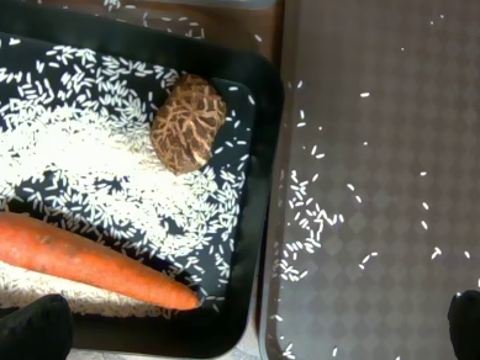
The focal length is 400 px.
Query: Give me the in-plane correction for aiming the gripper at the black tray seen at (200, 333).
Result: Left by 4.0 centimetres / down by 14.0 centimetres
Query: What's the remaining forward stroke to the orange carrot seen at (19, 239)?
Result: 11.6 centimetres
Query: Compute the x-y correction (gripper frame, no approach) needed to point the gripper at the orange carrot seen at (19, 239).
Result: Left by 13.8 centimetres / down by 6.3 centimetres
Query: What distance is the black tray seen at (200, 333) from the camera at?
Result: 26.4 centimetres
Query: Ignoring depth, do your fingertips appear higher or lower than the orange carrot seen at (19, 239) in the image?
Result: Lower
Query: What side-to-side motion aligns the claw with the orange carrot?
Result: Left by 13.8 centimetres
